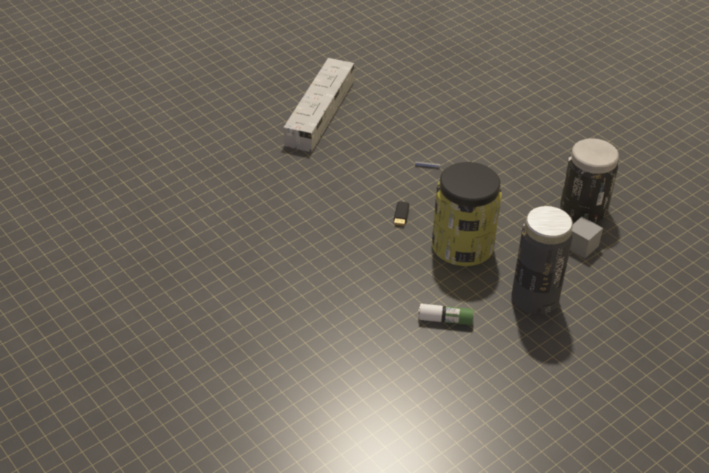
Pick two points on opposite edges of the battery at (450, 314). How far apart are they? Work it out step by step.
Real span ≈ 7.1 cm
Edges: (418, 311), (473, 317)
Span in pixels = sqrt((473 - 418)^2 + (317 - 311)^2) = 55 px
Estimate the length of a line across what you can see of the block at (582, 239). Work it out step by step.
Real span ≈ 4.8 cm
Edges: (575, 253), (592, 222)
Span in pixels = sqrt((592 - 575)^2 + (253 - 222)^2) = 35 px
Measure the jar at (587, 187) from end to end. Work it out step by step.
Real span ≈ 11.2 cm
Edges: (582, 216), (598, 139)
Span in pixels = sqrt((598 - 582)^2 + (216 - 139)^2) = 79 px
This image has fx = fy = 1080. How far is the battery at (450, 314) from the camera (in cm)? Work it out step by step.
Distance = focal length * real span / span in pixels = 1080 * 7.1 / 55 = 139.4 cm
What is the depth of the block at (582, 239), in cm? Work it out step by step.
Distance = focal length * real span / span in pixels = 1080 * 4.8 / 35 = 148.1 cm
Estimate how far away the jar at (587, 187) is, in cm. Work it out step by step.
Distance = focal length * real span / span in pixels = 1080 * 11.2 / 79 = 153.1 cm
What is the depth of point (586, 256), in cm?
150.7
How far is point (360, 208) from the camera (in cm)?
157.6
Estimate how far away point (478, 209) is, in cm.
141.6
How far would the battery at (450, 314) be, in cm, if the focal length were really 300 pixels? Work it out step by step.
Distance = focal length * real span / span in pixels = 300 * 7.1 / 55 = 38.7 cm
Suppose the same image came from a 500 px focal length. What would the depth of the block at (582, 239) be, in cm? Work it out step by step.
Distance = focal length * real span / span in pixels = 500 * 4.8 / 35 = 68.6 cm
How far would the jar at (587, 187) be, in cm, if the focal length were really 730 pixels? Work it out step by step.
Distance = focal length * real span / span in pixels = 730 * 11.2 / 79 = 103.5 cm
